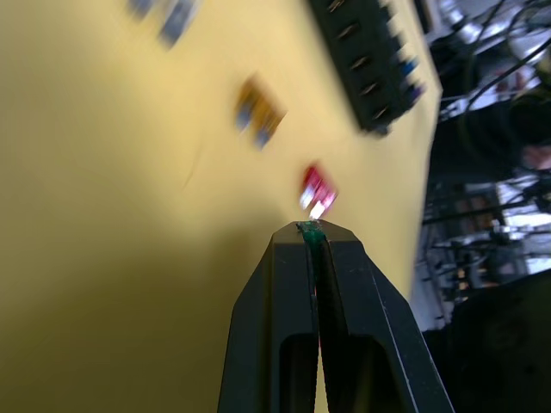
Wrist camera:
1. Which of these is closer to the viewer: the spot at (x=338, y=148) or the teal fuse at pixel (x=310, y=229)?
the teal fuse at pixel (x=310, y=229)
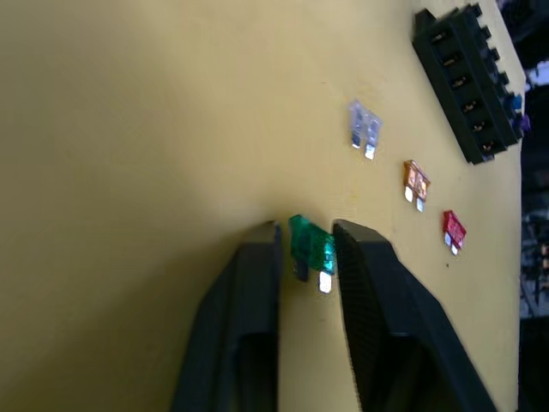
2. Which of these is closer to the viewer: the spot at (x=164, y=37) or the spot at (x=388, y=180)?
the spot at (x=164, y=37)
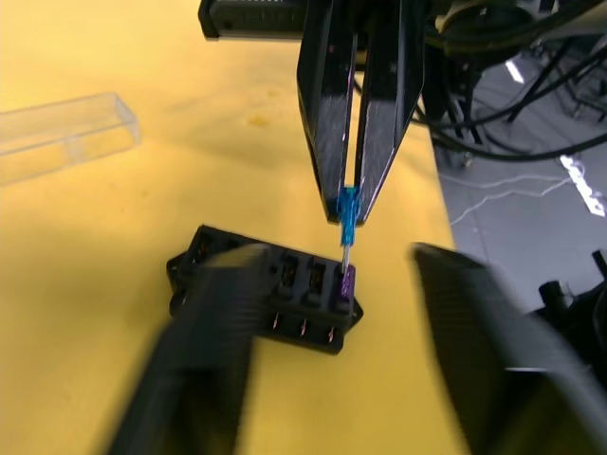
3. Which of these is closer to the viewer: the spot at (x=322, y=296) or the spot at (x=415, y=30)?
the spot at (x=415, y=30)
